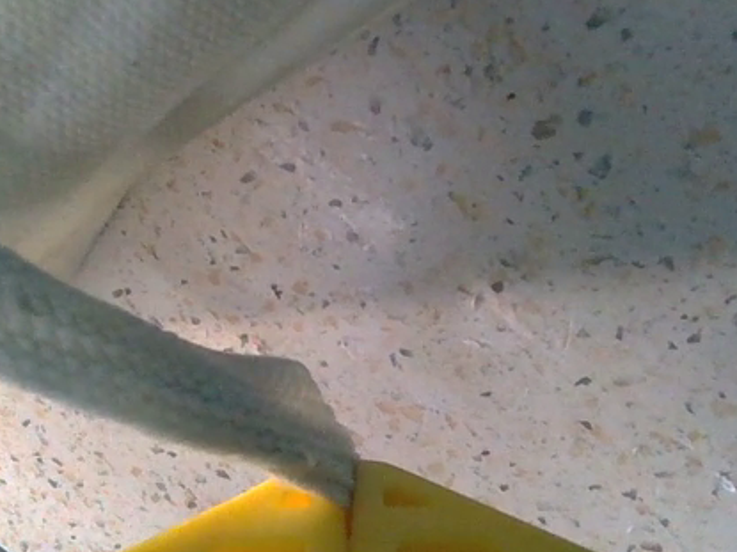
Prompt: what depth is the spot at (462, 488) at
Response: 13.9 cm

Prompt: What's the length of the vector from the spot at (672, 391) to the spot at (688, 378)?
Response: 0.3 cm

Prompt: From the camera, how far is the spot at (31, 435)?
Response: 17.4 cm

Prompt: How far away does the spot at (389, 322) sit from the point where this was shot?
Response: 12.5 cm

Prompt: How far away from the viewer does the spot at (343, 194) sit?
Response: 11.6 cm

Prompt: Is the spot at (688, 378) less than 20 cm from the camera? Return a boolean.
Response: true

